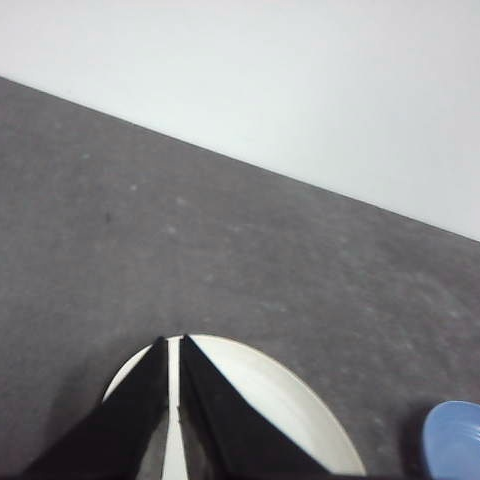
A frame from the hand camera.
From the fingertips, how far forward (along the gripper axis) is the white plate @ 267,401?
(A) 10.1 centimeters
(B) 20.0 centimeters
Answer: B
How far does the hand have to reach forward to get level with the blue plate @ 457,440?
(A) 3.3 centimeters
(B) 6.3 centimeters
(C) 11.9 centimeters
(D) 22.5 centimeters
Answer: D
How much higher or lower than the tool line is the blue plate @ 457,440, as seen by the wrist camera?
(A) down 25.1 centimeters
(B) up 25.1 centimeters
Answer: A
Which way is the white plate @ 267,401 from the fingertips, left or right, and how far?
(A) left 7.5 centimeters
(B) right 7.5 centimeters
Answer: B
